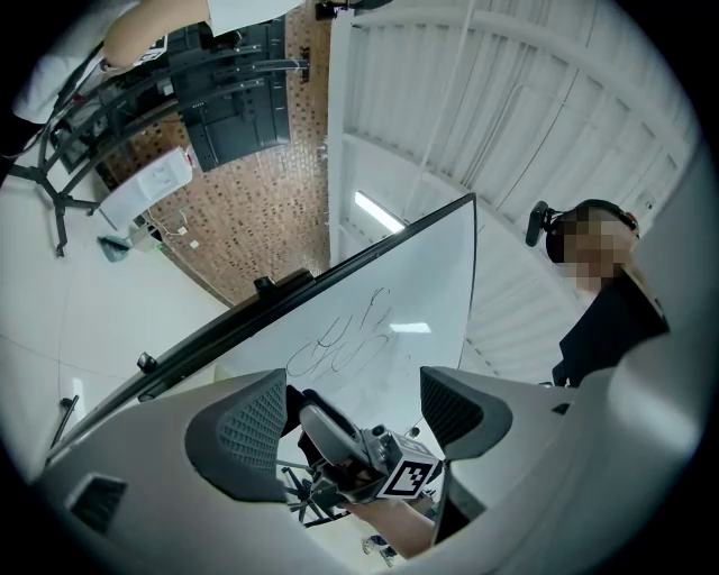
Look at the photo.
Looking at this photo, is the spot at column 373, row 145 or the spot at column 215, row 364 farther from where the picture was taken? Answer: For the spot at column 373, row 145 versus the spot at column 215, row 364, the deeper object is the spot at column 373, row 145.
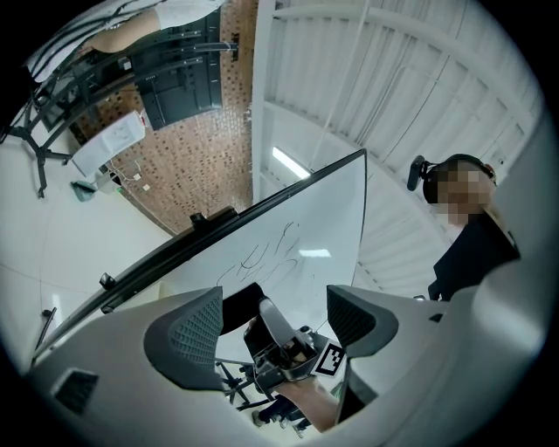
Looking at this photo, is the spot at column 363, row 206 or the spot at column 278, row 342 farther from where the picture was taken? Answer: For the spot at column 363, row 206 versus the spot at column 278, row 342, the deeper object is the spot at column 363, row 206.
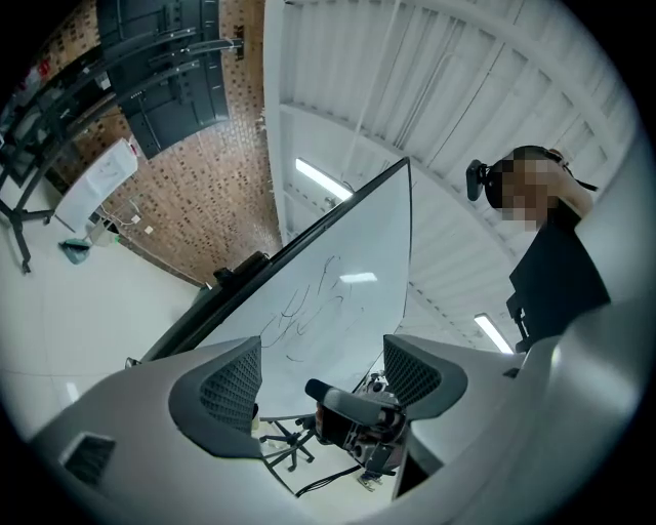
Looking at this photo, is the spot at column 417, row 194 or the spot at column 426, row 241 farther from where the picture was taken? Answer: For the spot at column 417, row 194 versus the spot at column 426, row 241, the deeper object is the spot at column 426, row 241.
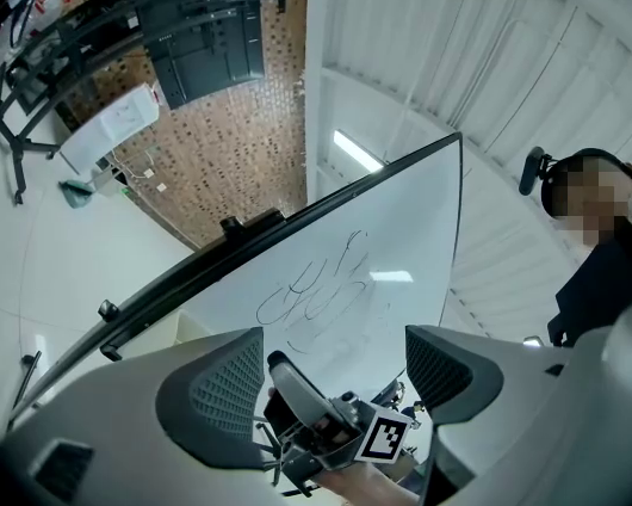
Looking at this photo, is the spot at column 242, row 195 or the spot at column 216, row 116 farther from where the picture was taken? Answer: For the spot at column 242, row 195 versus the spot at column 216, row 116, the deeper object is the spot at column 242, row 195.
